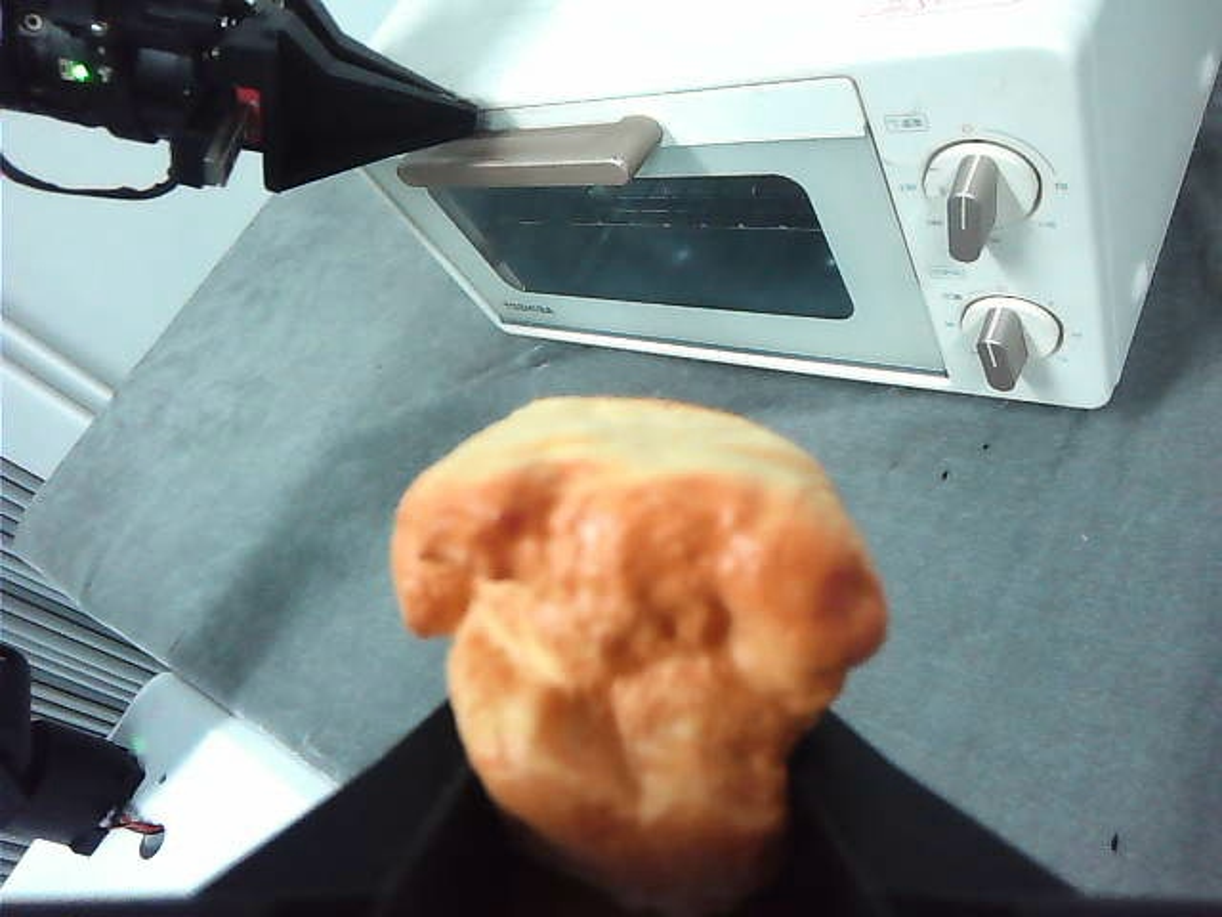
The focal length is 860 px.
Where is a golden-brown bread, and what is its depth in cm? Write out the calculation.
Location: (642, 610)
Edge pixels: (398, 510), (810, 727)
Apparent span = sqrt((810 - 398)^2 + (727 - 510)^2) = 466 px
True span ≈ 4.4 cm
Depth = focal length * true span / apparent span = 860 * 4.4 / 466 = 8.1 cm
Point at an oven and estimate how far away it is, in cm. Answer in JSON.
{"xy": [1070, 113], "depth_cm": 24.4}
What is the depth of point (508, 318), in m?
0.557
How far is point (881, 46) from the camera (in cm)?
26.0
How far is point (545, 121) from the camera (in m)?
0.356
